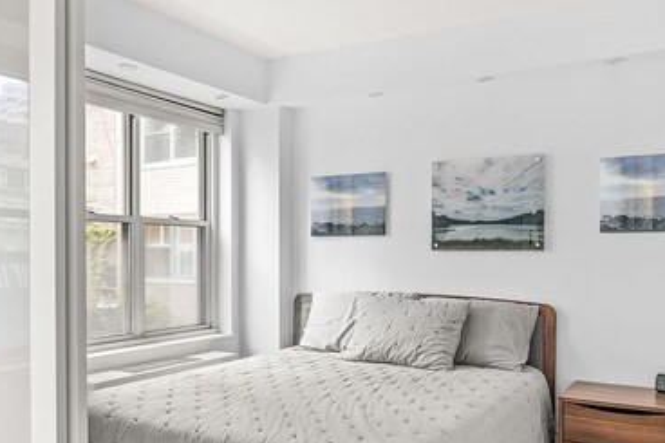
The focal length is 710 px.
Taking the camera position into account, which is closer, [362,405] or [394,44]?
[362,405]

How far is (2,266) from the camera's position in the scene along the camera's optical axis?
6.71ft

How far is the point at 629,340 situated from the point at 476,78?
161 cm

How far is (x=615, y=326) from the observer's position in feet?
12.4

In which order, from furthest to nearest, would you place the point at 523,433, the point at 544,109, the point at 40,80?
the point at 544,109 > the point at 523,433 > the point at 40,80

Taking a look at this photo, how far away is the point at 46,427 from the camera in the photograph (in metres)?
1.91

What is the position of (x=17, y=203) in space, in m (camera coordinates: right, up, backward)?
(-0.94, 0.06, -2.04)

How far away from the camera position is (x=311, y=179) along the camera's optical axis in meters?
4.72

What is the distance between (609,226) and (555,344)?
26.7 inches

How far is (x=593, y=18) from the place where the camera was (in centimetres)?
375

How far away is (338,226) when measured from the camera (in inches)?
181

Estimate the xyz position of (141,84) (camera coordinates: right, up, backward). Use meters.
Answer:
(-1.11, 0.79, -4.06)

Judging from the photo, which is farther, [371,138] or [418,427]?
[371,138]

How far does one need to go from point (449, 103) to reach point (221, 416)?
246 centimetres

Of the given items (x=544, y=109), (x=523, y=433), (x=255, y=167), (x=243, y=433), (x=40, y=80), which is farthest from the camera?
(x=255, y=167)

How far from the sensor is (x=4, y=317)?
203cm

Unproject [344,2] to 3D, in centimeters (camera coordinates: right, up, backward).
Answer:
(5, 109, -362)

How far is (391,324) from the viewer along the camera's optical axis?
3906 mm

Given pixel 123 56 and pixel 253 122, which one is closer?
pixel 123 56

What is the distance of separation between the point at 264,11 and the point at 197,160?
1.34 meters

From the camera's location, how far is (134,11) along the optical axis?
358cm

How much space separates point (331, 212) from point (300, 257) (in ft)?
1.26

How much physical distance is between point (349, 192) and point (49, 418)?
2902 mm
